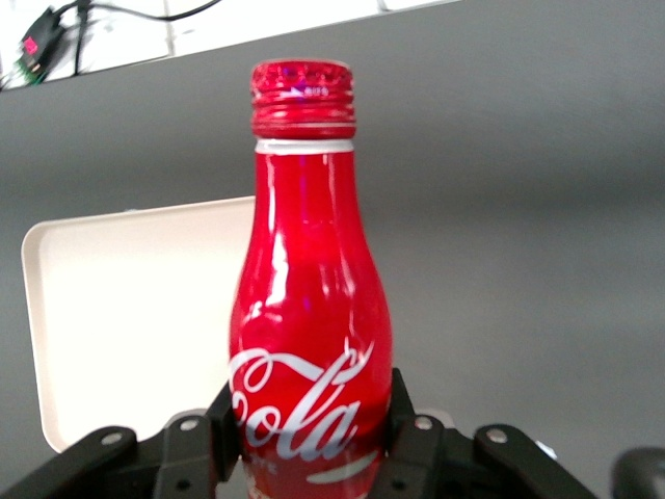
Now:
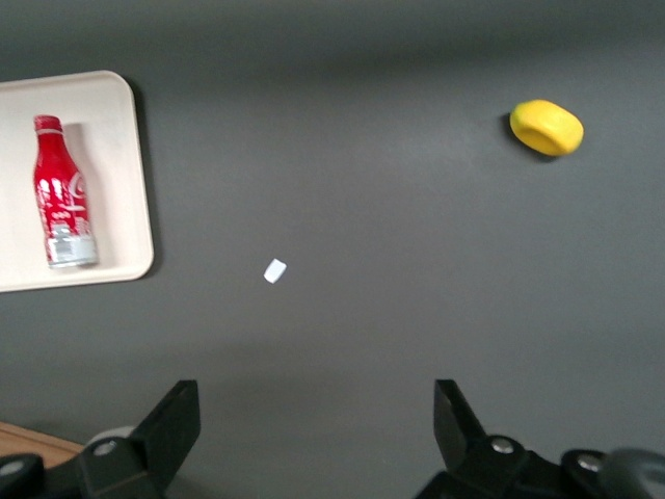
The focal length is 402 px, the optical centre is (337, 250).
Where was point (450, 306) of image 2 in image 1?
out of view
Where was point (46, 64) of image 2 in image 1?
[239, 174]
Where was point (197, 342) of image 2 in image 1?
out of view
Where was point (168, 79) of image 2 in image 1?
[398, 191]
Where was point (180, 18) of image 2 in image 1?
[416, 110]
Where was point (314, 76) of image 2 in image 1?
[612, 188]
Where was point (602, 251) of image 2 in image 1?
out of view
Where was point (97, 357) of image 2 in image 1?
out of view
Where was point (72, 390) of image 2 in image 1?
out of view
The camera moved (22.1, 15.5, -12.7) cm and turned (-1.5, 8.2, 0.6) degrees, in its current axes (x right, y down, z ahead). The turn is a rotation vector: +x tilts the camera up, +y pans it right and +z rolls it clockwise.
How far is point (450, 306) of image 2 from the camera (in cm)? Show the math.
Same point in image 1: out of view, so can't triangulate
Estimated depth: about 52.1 cm
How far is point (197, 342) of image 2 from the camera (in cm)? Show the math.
Same point in image 1: out of view, so can't triangulate
Estimated depth: about 53.3 cm
